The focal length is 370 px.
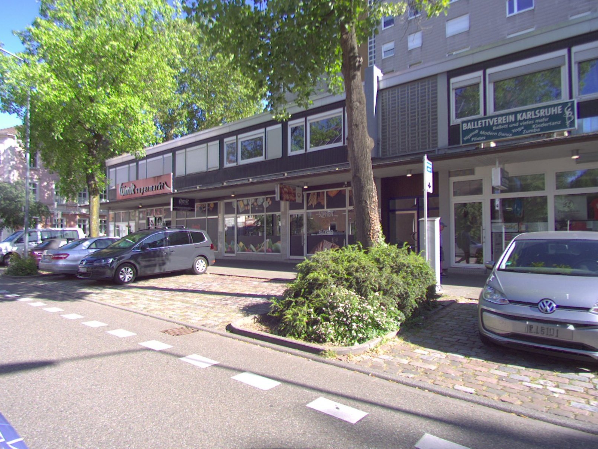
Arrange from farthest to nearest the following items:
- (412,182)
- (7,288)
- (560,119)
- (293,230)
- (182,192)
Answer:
(182,192) → (293,230) → (412,182) → (7,288) → (560,119)

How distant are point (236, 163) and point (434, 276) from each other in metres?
14.7

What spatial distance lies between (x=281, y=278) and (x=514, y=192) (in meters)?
7.64

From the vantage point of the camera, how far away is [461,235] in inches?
552

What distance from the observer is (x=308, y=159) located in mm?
16705

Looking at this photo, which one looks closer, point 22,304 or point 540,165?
point 22,304

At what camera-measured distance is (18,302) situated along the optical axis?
843 centimetres

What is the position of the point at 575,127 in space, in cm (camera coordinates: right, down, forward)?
(659, -225, 926)

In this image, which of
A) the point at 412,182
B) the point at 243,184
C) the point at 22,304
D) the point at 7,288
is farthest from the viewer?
the point at 243,184

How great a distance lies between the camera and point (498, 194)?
1210cm

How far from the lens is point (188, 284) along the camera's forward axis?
1142 cm

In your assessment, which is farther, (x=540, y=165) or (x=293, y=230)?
(x=293, y=230)

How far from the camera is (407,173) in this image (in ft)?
44.6

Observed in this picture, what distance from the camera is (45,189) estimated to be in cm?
4049

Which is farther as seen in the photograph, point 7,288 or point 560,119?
point 7,288

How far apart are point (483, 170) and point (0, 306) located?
13.8m

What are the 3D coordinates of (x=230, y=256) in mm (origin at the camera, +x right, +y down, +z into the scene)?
(-3684, 1653, 19707)

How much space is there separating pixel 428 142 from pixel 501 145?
7.59 ft

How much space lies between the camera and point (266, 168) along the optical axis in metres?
18.3

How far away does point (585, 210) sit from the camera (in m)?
11.0

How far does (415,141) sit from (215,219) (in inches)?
454

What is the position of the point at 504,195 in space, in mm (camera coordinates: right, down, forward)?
(6401, -872, 11991)

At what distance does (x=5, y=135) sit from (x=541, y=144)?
155ft
